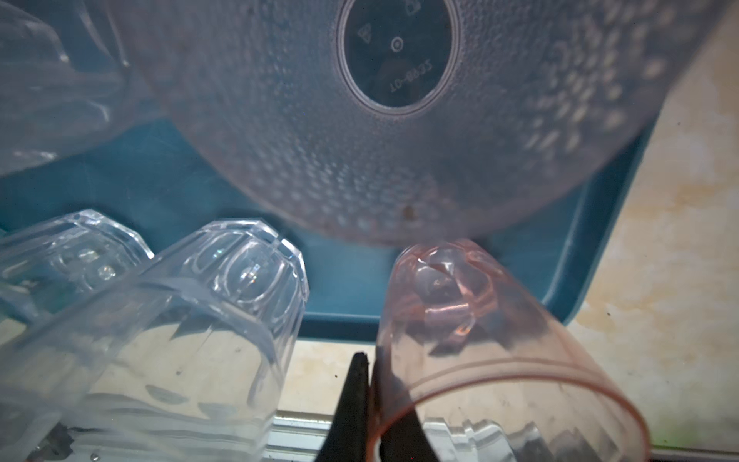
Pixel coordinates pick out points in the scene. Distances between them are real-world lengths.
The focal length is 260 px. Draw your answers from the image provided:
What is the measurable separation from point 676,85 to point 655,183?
38 mm

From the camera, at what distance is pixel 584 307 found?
148 mm

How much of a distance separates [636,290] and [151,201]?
0.876ft

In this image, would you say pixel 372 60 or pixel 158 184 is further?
pixel 158 184

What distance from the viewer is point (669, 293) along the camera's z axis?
14.0cm

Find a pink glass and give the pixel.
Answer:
(479, 340)

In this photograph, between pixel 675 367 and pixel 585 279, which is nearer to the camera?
pixel 585 279

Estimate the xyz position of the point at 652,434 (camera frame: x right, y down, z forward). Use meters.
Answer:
(0.207, 0.143, 0.190)

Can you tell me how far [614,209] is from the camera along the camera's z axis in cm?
11.4

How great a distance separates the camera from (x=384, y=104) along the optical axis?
11.2 cm

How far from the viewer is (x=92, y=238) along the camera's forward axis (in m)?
0.137

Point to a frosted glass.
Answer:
[400, 120]

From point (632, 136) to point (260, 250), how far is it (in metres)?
0.172

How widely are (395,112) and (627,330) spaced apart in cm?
17.8

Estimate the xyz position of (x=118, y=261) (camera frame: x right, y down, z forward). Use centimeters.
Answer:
(-13.9, 1.7, 14.2)

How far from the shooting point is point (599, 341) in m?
0.156

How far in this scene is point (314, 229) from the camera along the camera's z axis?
13.1cm

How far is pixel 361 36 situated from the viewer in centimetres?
10.3

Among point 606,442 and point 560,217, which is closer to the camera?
point 560,217
